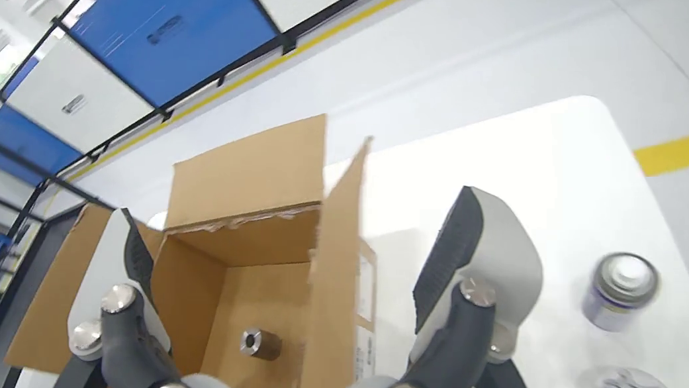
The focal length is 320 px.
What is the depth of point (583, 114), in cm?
40.3
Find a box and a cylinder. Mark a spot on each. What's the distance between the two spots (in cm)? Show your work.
Box: at (247, 198), depth ≈ 43.0 cm
Cylinder: at (261, 345), depth ≈ 42.4 cm
Offset in the image plane ≈ 19.2 cm
Depth offset = 43.0 − 42.4 = 0.6 cm
Straight-line distance = √(offset in the image plane² + depth offset²) = √(19.2² + 0.6²) = 19.2 cm
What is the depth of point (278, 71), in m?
2.389
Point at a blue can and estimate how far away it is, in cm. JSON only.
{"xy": [622, 290], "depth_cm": 22.6}
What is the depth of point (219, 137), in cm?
234.1
